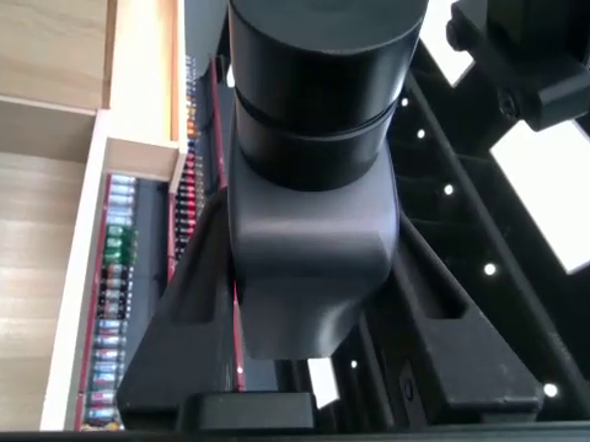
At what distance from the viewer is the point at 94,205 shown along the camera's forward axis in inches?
26.48

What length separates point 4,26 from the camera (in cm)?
67.3

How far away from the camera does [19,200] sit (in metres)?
0.80

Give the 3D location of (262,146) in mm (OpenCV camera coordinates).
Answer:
(-6, -14, 75)

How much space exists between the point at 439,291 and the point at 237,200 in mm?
47

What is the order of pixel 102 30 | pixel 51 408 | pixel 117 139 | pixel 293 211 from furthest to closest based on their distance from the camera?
pixel 117 139 > pixel 102 30 > pixel 51 408 > pixel 293 211

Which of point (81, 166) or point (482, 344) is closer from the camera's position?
point (482, 344)

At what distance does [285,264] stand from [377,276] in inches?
0.79

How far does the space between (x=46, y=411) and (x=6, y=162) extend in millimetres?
628

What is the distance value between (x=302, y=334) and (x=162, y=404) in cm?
5.9

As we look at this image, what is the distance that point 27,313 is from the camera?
669mm

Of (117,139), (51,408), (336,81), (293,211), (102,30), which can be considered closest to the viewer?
(336,81)

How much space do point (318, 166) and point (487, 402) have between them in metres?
0.05

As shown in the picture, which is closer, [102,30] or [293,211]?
[293,211]

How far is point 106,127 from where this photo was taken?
787mm

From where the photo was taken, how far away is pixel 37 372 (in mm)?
618

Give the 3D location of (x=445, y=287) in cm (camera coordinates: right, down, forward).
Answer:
(3.2, 1.4, 8.8)

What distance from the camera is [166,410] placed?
64 mm

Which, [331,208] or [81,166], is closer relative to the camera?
[331,208]

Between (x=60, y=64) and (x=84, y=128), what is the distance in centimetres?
14.5

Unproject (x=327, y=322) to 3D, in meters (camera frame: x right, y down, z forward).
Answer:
(0.009, 0.027, 0.109)

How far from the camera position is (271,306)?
99 mm

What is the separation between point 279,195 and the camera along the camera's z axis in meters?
0.08
